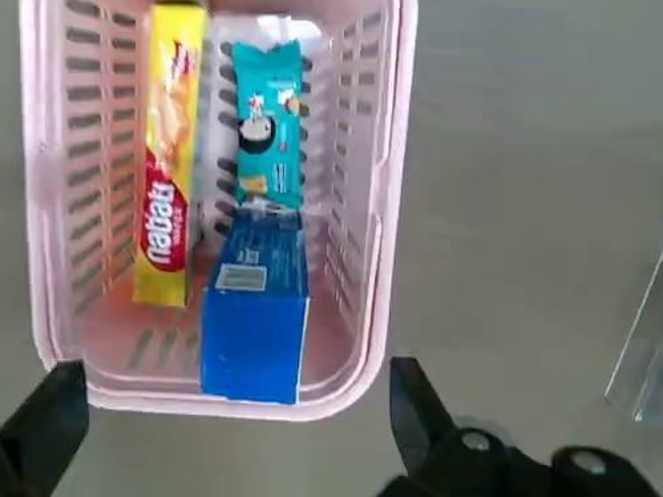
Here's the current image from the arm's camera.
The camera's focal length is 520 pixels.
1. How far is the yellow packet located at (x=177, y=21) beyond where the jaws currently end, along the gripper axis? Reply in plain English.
For the fingertips to be even with the yellow packet located at (x=177, y=21), the arm must advance 6.7 inches.
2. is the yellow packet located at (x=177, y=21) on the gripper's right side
no
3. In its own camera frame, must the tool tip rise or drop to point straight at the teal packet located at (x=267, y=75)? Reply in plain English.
Aiming the end effector at the teal packet located at (x=267, y=75) requires, in the camera image, a move up.
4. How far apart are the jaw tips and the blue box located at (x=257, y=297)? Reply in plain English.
The distance separating the blue box located at (x=257, y=297) from the fingertips is 4.0 inches.
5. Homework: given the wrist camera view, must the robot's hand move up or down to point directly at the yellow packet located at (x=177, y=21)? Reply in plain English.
In this camera frame, the fingers aim at the yellow packet located at (x=177, y=21) once they move up.
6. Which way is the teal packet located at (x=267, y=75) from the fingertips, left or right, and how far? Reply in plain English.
With respect to the gripper tips, the lateral displacement of the teal packet located at (x=267, y=75) is 0.2 inches to the right.
